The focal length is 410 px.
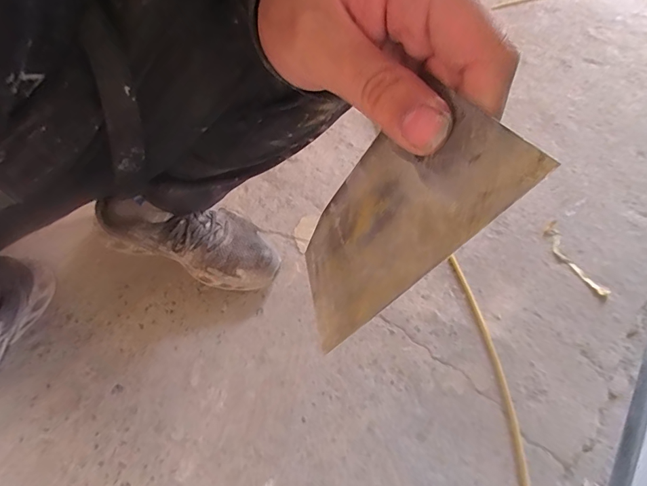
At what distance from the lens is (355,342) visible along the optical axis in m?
0.608

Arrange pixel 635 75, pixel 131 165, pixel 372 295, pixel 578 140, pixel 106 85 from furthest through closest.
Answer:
pixel 635 75 → pixel 578 140 → pixel 131 165 → pixel 106 85 → pixel 372 295

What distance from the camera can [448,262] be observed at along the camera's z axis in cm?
68.6

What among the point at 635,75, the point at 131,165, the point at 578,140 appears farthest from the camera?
the point at 635,75

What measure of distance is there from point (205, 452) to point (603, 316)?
632mm

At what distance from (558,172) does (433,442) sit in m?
0.600

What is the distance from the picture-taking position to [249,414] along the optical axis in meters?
0.547

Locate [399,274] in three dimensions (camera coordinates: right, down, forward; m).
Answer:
(0.031, 0.013, 0.169)

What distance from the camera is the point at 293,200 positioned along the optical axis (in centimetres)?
74.9

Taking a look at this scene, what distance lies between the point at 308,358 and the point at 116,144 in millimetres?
373

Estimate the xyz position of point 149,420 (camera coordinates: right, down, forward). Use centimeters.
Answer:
(-22.8, 23.2, 54.2)

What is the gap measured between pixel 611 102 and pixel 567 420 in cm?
78.7

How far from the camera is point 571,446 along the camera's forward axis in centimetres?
55.7

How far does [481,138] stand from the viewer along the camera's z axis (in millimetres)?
138

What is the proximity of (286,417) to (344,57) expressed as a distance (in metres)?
0.498

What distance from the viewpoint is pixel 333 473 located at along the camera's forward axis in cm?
51.8

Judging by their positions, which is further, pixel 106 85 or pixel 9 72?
pixel 106 85

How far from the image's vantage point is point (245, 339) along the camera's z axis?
0.602 m

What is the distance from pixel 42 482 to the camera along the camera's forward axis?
49.7 cm

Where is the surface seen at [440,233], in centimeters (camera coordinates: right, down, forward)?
(4.2, -0.3, 15.0)

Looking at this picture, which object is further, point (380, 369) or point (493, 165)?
point (380, 369)

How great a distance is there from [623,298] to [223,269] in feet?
2.139

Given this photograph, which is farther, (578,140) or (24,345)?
(578,140)
